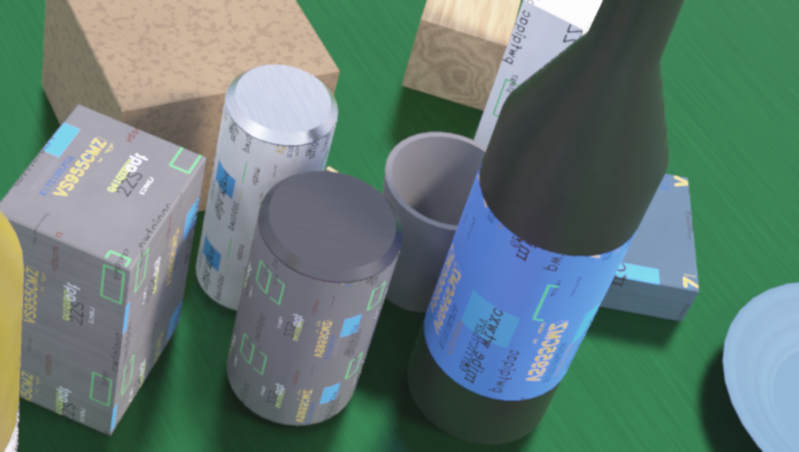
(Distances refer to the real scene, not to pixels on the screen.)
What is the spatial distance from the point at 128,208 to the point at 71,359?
8.5 centimetres

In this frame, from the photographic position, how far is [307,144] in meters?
0.685

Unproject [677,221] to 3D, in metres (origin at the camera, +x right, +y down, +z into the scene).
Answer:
(0.159, -0.002, 0.849)

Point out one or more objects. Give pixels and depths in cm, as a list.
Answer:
- cube [461, 49]: 88.8 cm
- can [254, 158]: 68.9 cm

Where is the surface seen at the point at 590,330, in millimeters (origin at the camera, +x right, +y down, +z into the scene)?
(105, 57, 820)

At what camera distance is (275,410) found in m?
0.724

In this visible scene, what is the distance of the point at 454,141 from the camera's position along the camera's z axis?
0.781 meters

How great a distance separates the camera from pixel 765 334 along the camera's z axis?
2.717 ft

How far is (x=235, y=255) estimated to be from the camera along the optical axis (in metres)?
0.741

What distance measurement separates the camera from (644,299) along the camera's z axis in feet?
2.707

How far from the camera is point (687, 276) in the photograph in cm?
82.2

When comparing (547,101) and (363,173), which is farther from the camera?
(363,173)

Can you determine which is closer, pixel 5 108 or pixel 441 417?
pixel 441 417

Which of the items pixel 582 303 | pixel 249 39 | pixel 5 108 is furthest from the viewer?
pixel 5 108

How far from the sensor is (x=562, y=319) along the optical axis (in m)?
0.681

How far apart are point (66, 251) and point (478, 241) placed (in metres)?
0.180

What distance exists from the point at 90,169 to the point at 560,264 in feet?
0.685

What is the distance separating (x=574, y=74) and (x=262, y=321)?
0.189 meters
